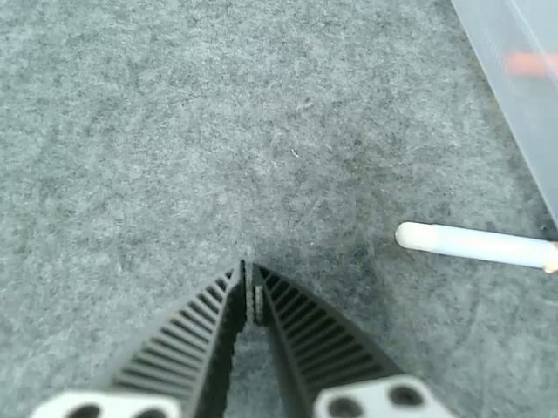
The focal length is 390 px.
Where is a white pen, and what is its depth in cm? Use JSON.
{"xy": [475, 246], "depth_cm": 16.7}
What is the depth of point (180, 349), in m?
0.089
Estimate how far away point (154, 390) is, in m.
0.077
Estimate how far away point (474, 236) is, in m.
0.168
